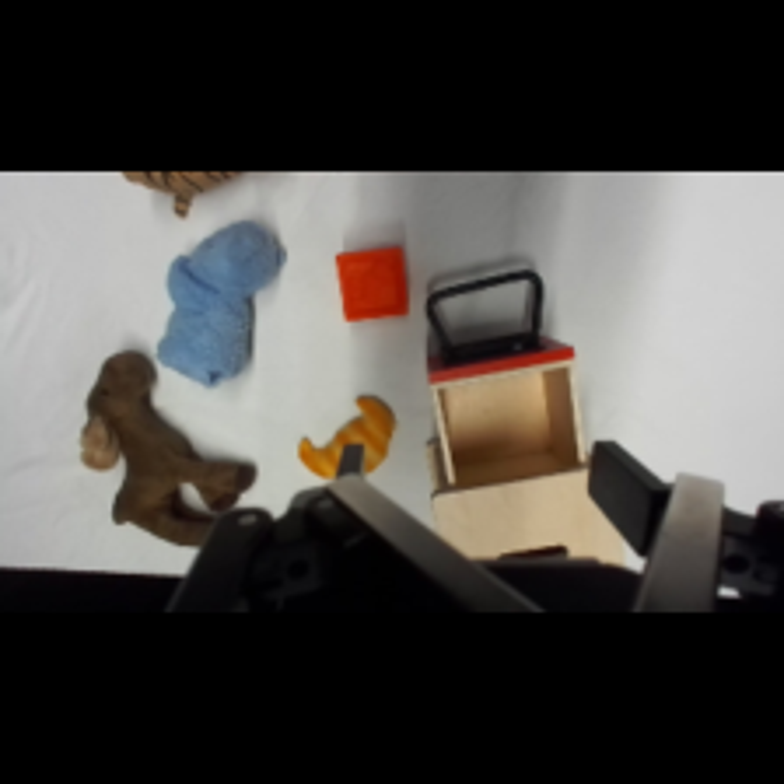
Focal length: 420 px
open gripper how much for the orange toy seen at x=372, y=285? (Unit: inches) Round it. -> 2in wide.
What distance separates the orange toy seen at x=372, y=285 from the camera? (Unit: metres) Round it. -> Close to 0.36m.
